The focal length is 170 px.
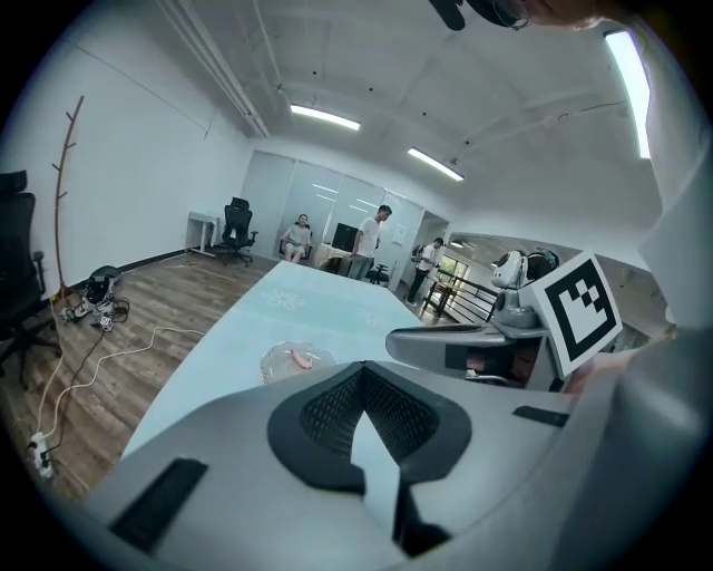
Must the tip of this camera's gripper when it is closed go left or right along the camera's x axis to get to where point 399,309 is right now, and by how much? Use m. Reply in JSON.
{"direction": "right", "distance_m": 0.212}

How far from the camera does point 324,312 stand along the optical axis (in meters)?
0.607

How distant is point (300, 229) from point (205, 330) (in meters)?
2.340

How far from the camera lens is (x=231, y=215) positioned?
7.195ft

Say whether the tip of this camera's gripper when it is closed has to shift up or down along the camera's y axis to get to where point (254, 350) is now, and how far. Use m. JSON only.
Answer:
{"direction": "down", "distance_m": 0.095}

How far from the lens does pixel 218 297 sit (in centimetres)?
158.6

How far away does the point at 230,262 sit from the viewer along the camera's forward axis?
2522 millimetres

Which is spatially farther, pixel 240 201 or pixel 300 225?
pixel 300 225

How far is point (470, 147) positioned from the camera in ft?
8.027

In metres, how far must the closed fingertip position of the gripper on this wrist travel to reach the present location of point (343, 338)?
0.406

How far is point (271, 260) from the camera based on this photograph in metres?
3.426

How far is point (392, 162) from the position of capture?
3.409 meters

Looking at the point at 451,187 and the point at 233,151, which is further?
the point at 451,187

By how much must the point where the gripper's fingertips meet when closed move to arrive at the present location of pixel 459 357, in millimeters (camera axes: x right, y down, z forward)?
(75, 7, 10)

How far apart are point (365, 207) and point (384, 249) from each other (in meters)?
1.060

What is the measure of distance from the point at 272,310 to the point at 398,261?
388.7cm

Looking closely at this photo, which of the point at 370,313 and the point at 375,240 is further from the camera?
the point at 375,240

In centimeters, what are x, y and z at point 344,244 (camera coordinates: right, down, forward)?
(-25.4, -71.2, 298.1)

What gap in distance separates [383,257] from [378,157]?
2356 mm

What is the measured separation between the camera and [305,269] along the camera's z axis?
1.032 meters

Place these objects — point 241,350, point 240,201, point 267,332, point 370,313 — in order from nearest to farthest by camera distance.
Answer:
1. point 241,350
2. point 267,332
3. point 370,313
4. point 240,201

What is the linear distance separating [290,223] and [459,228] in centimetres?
426.1

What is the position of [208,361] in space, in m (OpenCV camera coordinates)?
(-0.289, 0.150, 0.244)

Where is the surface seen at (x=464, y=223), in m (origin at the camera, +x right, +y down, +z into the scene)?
(2.794, -1.614, 3.918)

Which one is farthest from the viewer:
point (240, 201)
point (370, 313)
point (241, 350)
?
point (240, 201)

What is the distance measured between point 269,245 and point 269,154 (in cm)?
205.9

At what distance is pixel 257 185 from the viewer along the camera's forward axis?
3033mm
